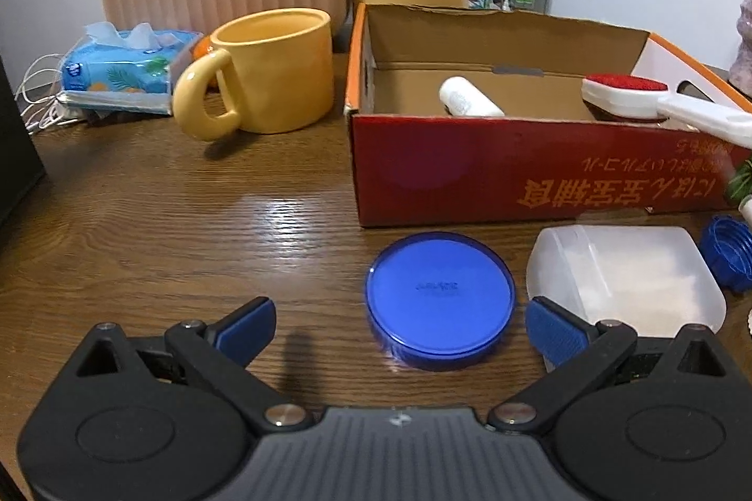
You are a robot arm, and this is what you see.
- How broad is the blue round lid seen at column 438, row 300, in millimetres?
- I'd estimate 66 mm.
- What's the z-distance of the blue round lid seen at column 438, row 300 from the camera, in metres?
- It's about 0.164 m away.
